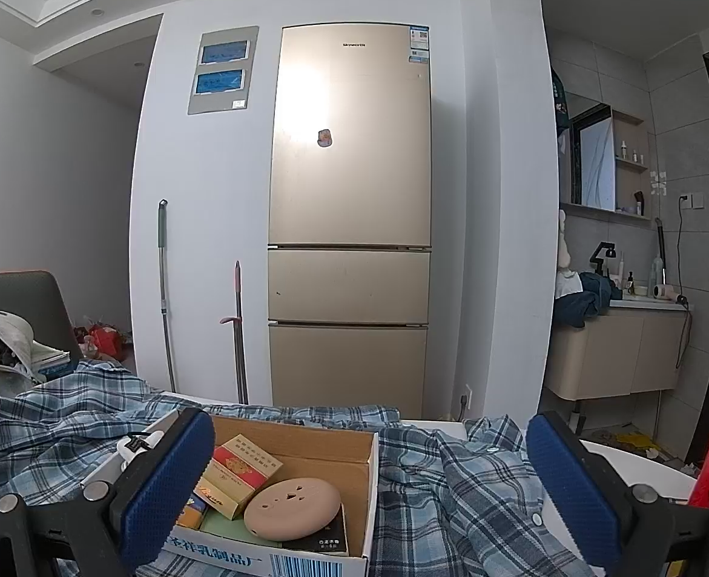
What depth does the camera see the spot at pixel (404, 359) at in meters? 1.19 metres
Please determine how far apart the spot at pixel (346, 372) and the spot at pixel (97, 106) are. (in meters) 3.30 metres
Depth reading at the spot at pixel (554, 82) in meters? 1.19 metres
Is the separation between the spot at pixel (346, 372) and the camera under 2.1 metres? yes
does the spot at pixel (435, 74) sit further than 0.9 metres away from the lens yes
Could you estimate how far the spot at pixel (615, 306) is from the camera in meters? 1.19 metres
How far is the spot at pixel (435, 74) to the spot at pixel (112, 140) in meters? 2.99 metres
